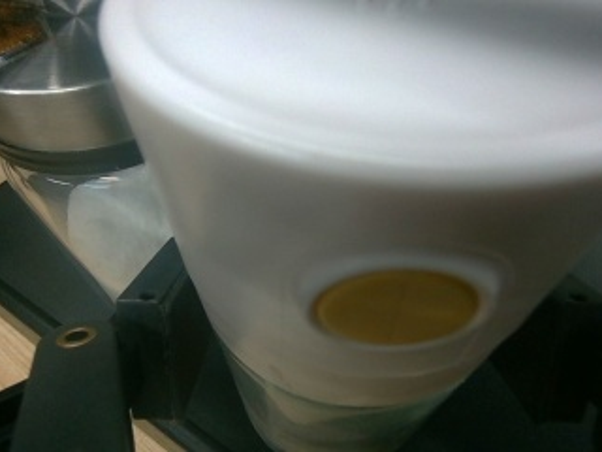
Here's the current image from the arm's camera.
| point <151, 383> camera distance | 7.1 centimeters |
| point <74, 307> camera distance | 18.1 centimeters |
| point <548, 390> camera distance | 7.5 centimeters |
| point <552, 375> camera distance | 7.4 centimeters |
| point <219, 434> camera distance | 14.0 centimeters |
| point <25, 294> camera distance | 18.5 centimeters |
